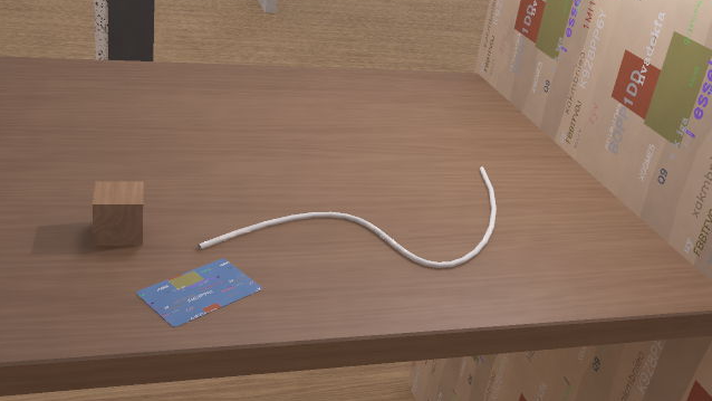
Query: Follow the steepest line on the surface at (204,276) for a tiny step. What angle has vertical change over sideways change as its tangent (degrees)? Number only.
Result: 0
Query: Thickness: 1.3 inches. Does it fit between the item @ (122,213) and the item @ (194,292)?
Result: Yes.
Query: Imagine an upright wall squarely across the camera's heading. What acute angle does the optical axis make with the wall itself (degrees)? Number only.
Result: 61
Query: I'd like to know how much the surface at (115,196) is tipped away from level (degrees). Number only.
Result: 0
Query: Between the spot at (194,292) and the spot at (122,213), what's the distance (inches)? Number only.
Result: 3.8
